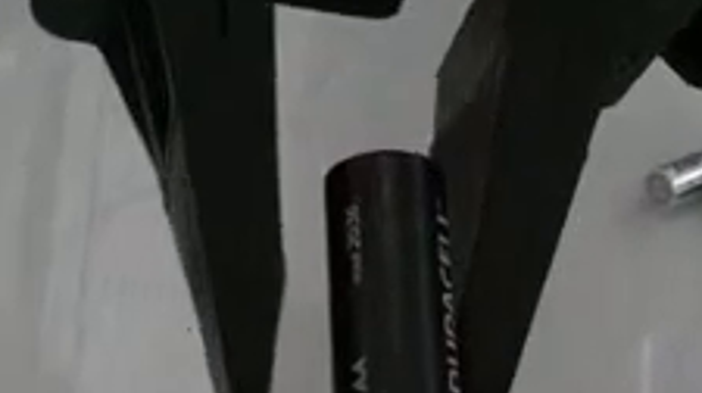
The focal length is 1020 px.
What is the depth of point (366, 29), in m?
0.370
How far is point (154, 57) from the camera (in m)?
0.117
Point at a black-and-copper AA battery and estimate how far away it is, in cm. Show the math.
Pixel: (397, 366)
Edge pixels: (336, 384), (461, 379)
Size in the image = √((461 − 336)² + (384 − 379)²) = 125 px
Actual size ≈ 1.3 cm
Depth = focal length × actual size / size in the image = 1020 × 1.3 / 125 = 10.6 cm
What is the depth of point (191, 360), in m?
0.285
